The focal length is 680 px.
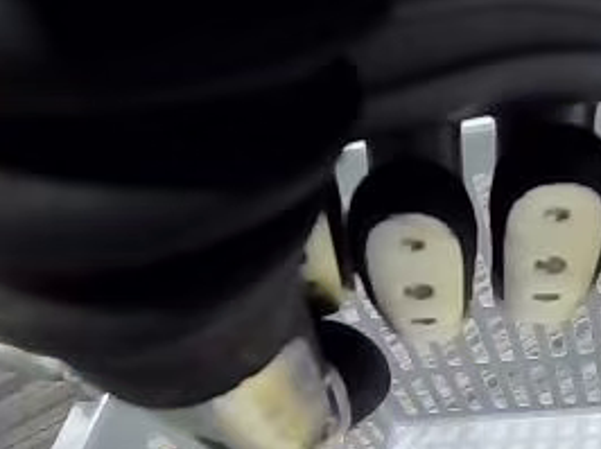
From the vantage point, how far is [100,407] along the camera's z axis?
0.226m

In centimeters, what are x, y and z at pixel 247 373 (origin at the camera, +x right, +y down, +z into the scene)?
(-0.6, 1.8, 8.3)

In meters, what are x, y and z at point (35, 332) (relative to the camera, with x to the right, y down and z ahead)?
(-0.026, 0.011, 0.073)

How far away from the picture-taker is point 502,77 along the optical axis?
0.074 metres

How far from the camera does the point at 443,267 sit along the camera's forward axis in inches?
3.84

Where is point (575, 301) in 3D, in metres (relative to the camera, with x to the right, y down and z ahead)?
(0.041, 0.011, 0.097)

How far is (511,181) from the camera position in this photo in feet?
0.278

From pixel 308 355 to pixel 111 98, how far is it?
45mm

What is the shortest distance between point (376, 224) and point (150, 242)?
0.034m

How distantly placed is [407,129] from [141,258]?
0.035 metres

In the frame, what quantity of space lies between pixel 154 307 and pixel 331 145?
0.077 feet

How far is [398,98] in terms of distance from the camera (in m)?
0.079

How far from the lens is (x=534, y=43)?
0.229ft

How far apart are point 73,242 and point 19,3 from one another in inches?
0.79

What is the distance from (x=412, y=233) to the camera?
9.4 cm

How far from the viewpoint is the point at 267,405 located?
0.291 feet

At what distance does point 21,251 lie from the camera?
6.5 centimetres
